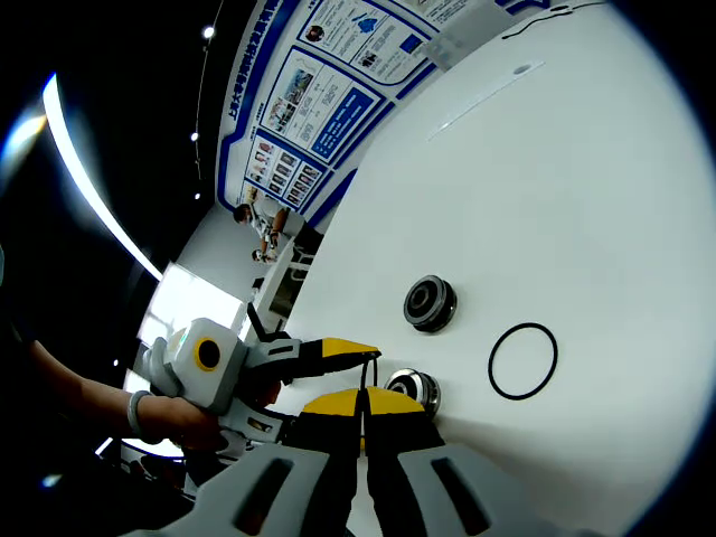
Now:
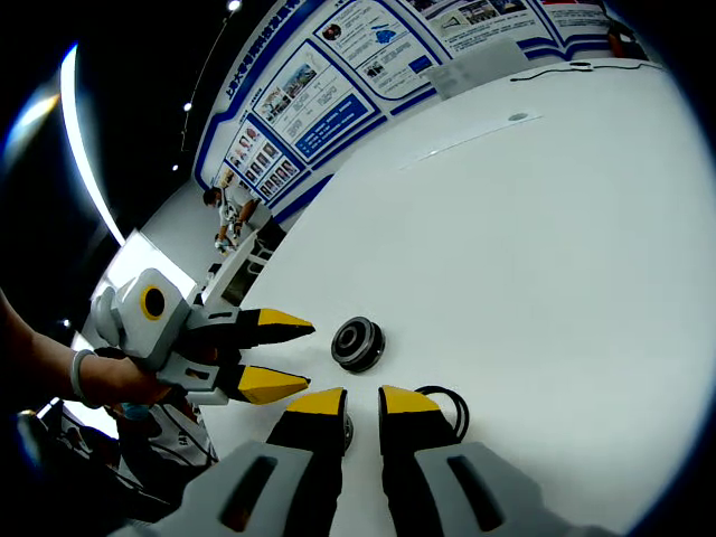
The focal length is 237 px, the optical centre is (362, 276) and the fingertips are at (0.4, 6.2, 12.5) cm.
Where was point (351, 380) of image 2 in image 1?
[428, 343]
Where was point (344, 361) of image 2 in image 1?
[417, 322]
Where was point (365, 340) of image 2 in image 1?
[437, 298]
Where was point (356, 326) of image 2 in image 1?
[427, 284]
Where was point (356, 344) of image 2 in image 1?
[429, 302]
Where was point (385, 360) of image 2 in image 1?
[459, 316]
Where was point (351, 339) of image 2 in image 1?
[424, 299]
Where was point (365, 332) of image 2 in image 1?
[436, 290]
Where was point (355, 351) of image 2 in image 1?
[428, 311]
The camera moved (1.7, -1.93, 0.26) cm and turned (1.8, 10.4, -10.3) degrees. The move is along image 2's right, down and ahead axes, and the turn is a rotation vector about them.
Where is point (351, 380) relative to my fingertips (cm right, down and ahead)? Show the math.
In image 1: (428, 343)
Lens distortion: too large to triangulate
Depth ≈ 17.3 cm
Right of the camera ≈ -0.8 cm
Down from the camera ≈ 8.2 cm
From the fingertips = (right, down, depth) - fingertips = (-0.8, 8.2, 17.3) - (0.4, 6.2, 12.5) = (-1.2, 2.0, 4.8) cm
Between the fingers? no
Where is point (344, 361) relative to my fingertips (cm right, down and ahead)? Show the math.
In image 1: (417, 322)
Lens distortion: too large to triangulate
Depth ≈ 16.7 cm
Right of the camera ≈ -1.4 cm
Down from the camera ≈ 6.3 cm
From the fingertips = (right, down, depth) - fingertips = (-1.4, 6.3, 16.7) - (0.4, 6.2, 12.5) = (-1.8, 0.1, 4.2) cm
Between the fingers? no
